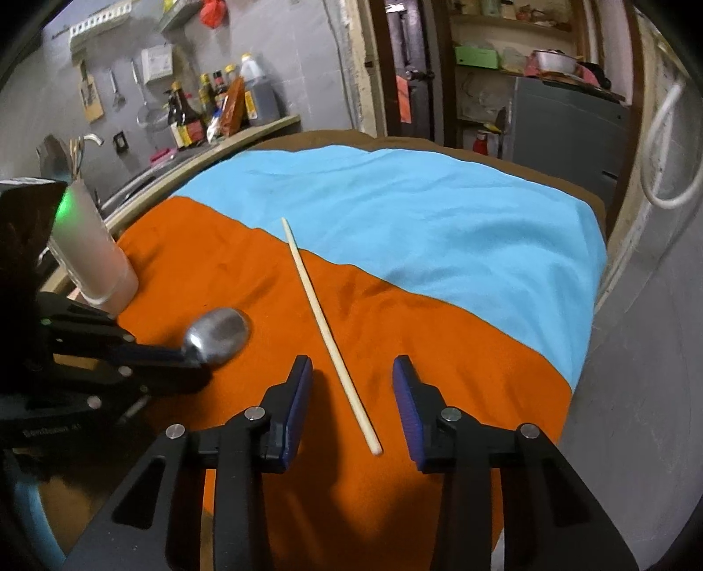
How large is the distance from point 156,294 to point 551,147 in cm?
105.8

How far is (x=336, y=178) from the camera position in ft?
0.76

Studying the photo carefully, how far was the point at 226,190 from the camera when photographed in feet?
0.90

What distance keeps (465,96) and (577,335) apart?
1860 mm

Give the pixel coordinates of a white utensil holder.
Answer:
(95,260)

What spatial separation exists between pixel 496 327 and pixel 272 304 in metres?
0.13

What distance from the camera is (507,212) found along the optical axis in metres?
0.16

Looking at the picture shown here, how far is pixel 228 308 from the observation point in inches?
6.11

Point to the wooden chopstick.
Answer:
(326, 336)

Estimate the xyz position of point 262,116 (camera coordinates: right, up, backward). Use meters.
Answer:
(-0.256, 0.522, -0.643)

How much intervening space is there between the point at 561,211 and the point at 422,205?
110mm

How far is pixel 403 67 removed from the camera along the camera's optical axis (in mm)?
937

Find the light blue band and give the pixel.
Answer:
(396, 211)

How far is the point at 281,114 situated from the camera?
2.329ft

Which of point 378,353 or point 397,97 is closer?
point 378,353

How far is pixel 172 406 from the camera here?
122 millimetres

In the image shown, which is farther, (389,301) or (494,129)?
(494,129)

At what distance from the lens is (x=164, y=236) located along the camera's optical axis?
246 millimetres

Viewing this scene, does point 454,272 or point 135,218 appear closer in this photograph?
point 454,272

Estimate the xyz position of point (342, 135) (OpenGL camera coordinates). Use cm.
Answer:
(-1.0, 22.1, -33.4)
